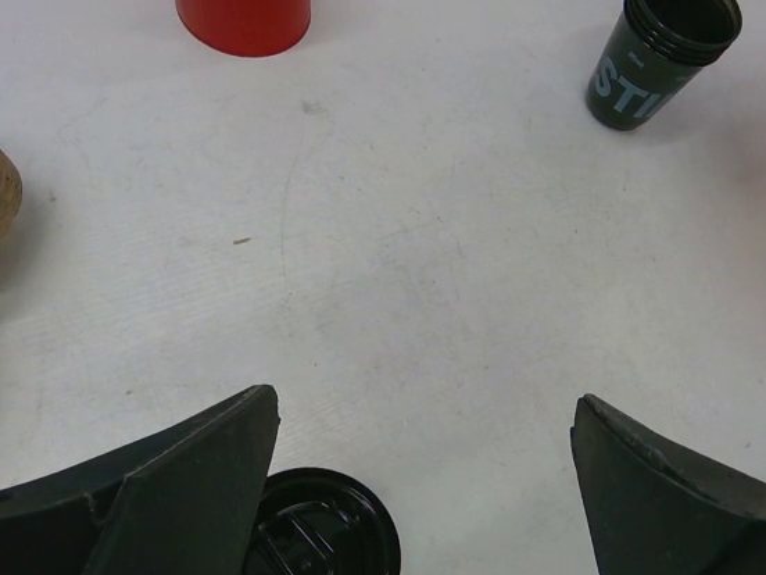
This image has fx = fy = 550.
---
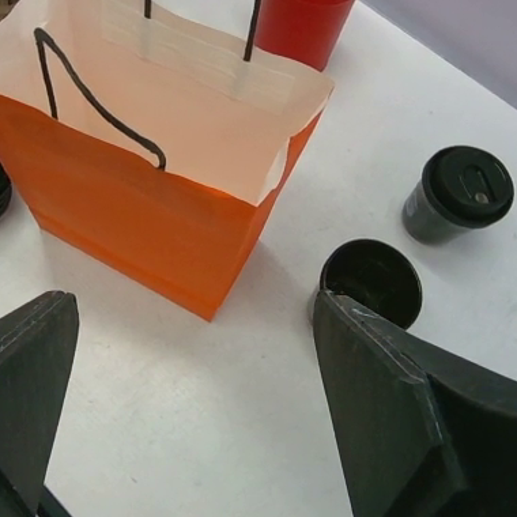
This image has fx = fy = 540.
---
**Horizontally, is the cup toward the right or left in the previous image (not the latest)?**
left

